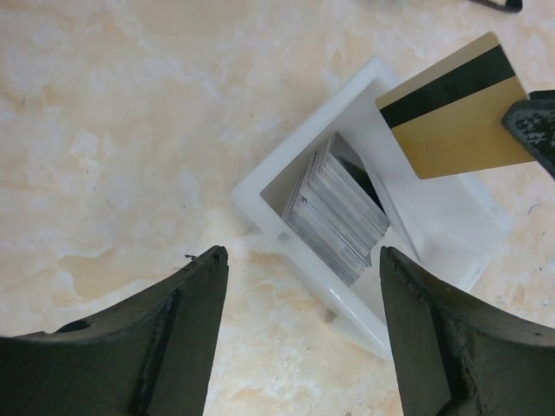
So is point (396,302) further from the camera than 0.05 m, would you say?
Yes.
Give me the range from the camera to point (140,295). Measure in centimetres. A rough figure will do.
That's 10 cm.
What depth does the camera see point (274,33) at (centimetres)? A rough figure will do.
28 cm, roughly.
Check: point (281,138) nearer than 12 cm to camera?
No.
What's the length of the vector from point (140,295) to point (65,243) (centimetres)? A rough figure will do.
Looks like 16 cm.
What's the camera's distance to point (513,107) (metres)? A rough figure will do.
Somewhere near 0.13 m.
